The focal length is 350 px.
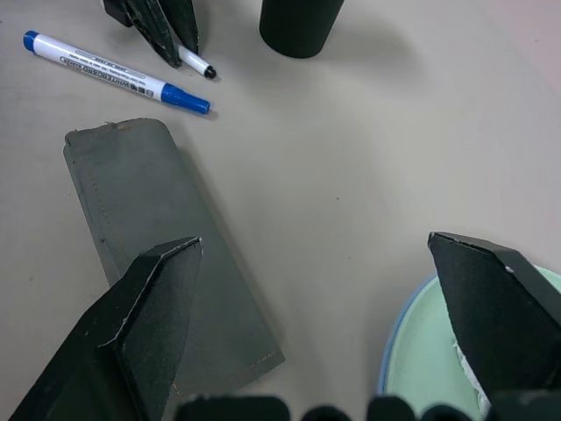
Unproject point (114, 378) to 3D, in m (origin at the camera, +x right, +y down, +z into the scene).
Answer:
(-0.028, 0.029, 0.060)

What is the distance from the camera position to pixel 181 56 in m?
0.24

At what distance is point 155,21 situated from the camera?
228 millimetres

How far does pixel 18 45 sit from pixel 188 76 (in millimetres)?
110

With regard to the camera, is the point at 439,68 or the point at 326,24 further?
the point at 439,68

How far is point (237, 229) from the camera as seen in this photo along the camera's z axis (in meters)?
0.20

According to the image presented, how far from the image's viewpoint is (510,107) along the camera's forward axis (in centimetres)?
31.3

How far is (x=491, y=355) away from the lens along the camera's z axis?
0.246 feet

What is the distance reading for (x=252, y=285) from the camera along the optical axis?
7.32 inches

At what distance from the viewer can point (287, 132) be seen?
0.790 feet

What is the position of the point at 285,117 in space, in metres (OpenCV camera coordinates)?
(0.007, -0.066, 0.247)

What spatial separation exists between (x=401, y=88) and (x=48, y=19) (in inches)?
10.75

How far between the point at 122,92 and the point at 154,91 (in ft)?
0.08

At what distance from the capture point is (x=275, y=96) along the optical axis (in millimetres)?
255

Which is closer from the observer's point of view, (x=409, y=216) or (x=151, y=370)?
(x=151, y=370)

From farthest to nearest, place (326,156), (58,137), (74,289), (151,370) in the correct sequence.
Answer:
(326,156), (58,137), (74,289), (151,370)

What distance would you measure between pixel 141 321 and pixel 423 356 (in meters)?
0.16

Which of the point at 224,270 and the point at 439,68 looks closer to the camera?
the point at 224,270

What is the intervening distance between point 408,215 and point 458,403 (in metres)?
0.11

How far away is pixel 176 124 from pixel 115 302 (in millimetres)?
177

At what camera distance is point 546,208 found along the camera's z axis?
26.4 centimetres

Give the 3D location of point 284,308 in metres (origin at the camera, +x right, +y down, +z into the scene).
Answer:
(0.005, 0.052, 0.183)

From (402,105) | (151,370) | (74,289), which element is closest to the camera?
(151,370)
